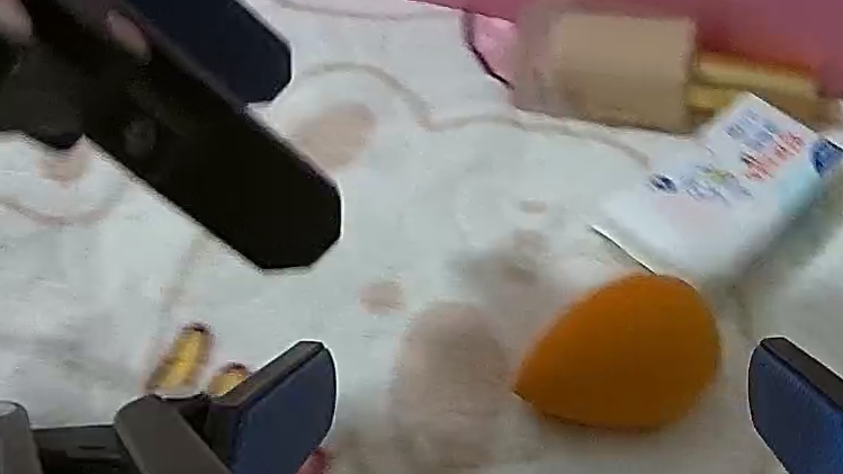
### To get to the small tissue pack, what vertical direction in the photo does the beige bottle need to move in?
down

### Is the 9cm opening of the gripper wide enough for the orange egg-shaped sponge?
yes

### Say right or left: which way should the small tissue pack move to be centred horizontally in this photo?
left

